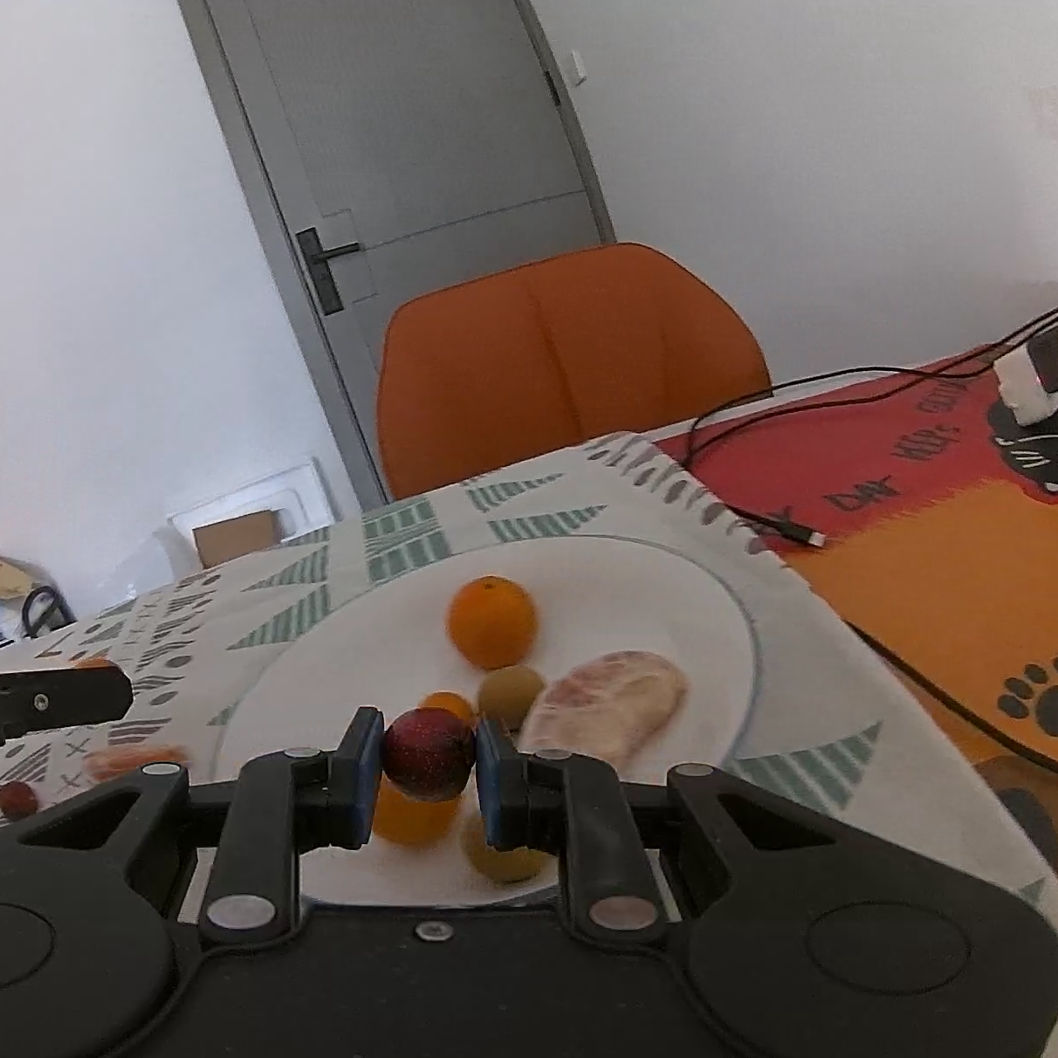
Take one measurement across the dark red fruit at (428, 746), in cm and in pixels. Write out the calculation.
Physical size ≈ 1.9 cm
Edge pixels: (428, 708), (428, 801)
Size in the image = 801 − 708 = 93 px
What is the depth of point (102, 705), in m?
0.17
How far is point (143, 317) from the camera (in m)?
1.53
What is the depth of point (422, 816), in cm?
20.1
